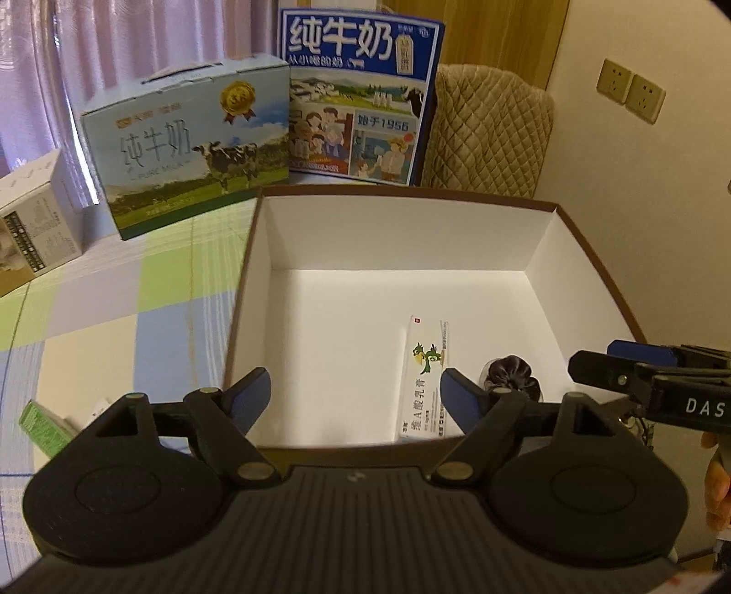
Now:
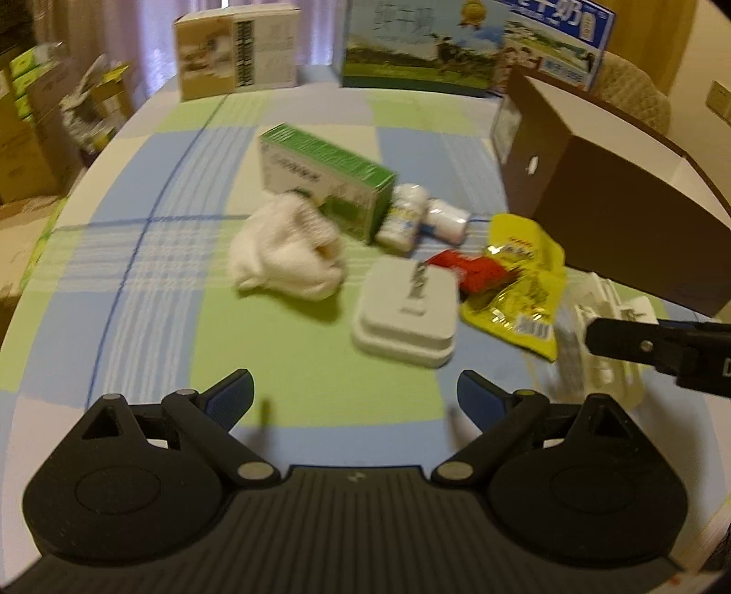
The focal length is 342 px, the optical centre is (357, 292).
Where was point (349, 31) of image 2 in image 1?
[103, 184]
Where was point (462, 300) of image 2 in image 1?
hidden
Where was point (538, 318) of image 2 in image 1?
hidden
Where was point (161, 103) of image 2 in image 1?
out of view
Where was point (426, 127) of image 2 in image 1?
[190, 293]
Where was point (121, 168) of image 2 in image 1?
out of view
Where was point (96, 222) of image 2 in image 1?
out of view
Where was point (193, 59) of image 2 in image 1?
out of view
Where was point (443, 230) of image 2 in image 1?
hidden
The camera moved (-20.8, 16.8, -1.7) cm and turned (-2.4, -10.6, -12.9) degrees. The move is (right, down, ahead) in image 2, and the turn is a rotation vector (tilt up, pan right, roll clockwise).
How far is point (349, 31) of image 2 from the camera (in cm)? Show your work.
In image 1: (103, 184)
Lens distortion: too large to triangulate
Estimated depth ~ 39.4 cm
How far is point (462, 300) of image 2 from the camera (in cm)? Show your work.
In image 1: hidden, so can't triangulate
Estimated depth ~ 23.6 cm
